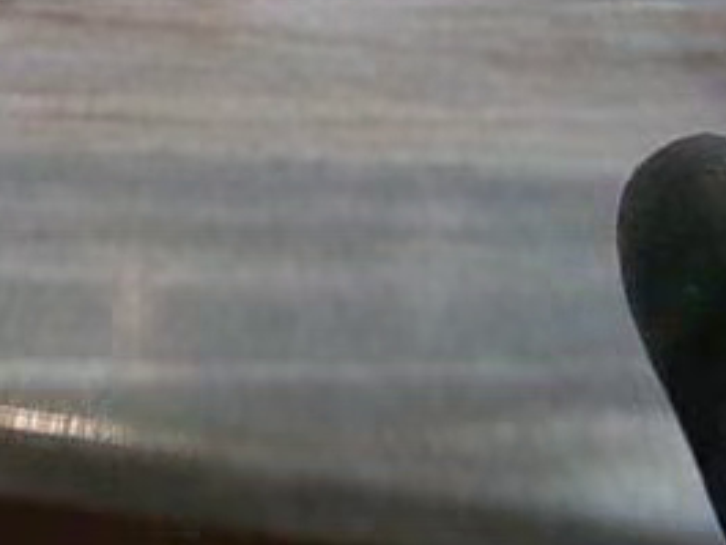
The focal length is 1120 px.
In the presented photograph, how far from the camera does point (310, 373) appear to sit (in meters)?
0.164

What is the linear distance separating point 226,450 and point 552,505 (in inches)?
1.71

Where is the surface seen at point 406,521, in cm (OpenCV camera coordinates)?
(0.5, 3.3, 15.6)

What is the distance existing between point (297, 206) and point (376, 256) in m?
0.018

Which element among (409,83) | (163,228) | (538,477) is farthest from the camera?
(409,83)

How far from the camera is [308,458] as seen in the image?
0.507ft

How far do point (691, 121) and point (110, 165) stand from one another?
113mm

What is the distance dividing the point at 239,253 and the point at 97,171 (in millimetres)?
34

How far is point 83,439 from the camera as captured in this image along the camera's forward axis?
0.154 m

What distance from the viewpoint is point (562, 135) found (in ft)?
0.713

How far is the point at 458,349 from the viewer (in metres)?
0.170

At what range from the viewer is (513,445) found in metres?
0.158

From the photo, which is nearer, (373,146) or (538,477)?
(538,477)

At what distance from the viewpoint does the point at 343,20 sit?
245 millimetres

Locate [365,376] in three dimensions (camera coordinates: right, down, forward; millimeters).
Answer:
(0, 15, 165)

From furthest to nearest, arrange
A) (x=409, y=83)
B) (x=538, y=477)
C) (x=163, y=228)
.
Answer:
(x=409, y=83)
(x=163, y=228)
(x=538, y=477)

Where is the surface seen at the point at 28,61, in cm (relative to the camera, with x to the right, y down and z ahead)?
(-6.9, -4.4, 22.2)

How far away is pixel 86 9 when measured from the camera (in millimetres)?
241

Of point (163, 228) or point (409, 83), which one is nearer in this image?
point (163, 228)

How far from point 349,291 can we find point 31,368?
0.165ft

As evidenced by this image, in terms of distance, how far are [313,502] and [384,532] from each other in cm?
1.0

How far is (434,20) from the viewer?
0.815ft
